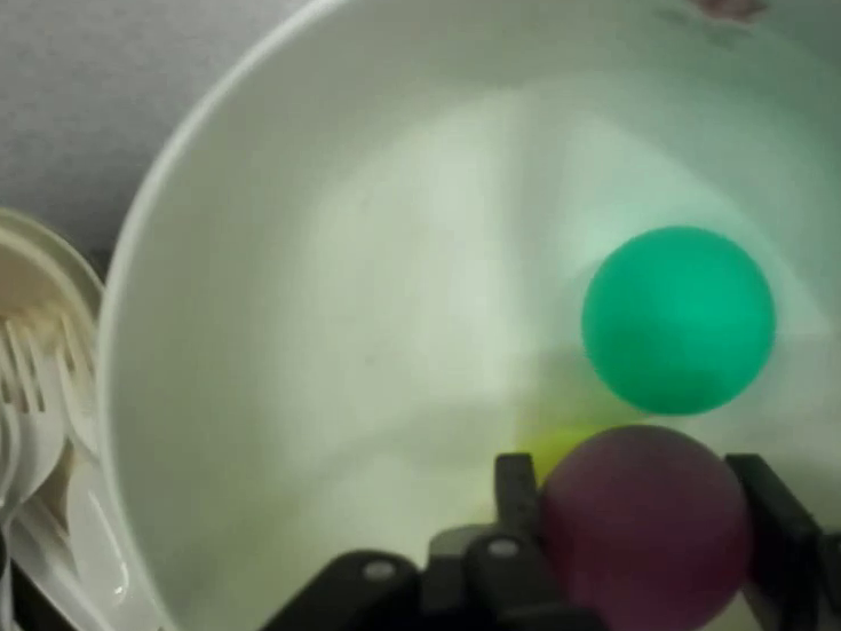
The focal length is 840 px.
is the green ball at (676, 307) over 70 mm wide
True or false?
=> False.
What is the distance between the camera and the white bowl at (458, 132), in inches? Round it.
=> It's 7 in away.
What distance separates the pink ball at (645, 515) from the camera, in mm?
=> Looks like 145 mm.
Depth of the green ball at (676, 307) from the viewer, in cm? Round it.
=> Close to 18 cm.
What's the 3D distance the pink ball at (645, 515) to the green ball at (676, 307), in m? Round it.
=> It's about 0.06 m.
